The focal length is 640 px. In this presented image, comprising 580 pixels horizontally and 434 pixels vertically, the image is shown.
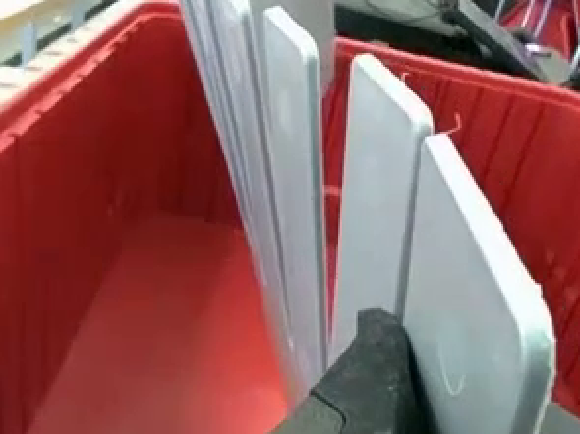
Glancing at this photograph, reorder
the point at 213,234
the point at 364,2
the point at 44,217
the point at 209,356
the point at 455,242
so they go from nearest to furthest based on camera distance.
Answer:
1. the point at 455,242
2. the point at 44,217
3. the point at 209,356
4. the point at 213,234
5. the point at 364,2

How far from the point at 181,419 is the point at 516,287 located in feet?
1.19

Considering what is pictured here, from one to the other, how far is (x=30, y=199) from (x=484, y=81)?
1.250 feet

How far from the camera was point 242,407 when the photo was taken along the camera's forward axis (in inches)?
16.26

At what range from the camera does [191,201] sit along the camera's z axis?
0.58 m

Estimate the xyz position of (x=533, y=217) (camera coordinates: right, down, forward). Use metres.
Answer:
(0.220, 0.000, 0.555)

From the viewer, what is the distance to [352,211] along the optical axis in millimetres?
117

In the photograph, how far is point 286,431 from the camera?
6.6cm

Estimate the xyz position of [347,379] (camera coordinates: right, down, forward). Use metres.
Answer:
(0.007, 0.020, 0.078)

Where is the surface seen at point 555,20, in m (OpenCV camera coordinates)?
(1.030, -0.762, 2.391)

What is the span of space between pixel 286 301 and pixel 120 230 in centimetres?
38.4

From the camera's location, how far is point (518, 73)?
3.947ft

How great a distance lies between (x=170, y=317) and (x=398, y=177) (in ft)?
1.30

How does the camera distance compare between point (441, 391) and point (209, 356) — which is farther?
point (209, 356)

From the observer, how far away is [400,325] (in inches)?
3.85

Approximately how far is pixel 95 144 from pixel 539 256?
0.38 metres

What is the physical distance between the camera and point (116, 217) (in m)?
0.50

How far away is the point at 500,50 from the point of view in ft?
3.90

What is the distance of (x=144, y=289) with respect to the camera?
491 mm

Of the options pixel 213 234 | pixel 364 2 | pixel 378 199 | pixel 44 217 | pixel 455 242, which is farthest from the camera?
pixel 364 2

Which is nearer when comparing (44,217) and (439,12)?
(44,217)

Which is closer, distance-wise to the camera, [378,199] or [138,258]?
[378,199]

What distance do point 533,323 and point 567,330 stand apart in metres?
0.48
